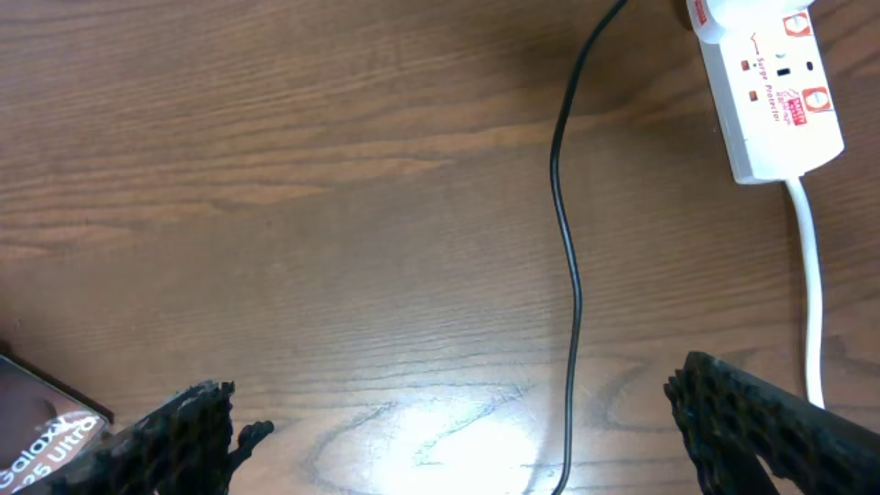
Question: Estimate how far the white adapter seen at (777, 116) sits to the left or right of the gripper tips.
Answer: right by 23.2 centimetres

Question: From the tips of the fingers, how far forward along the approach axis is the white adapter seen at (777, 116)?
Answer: 24.1 centimetres

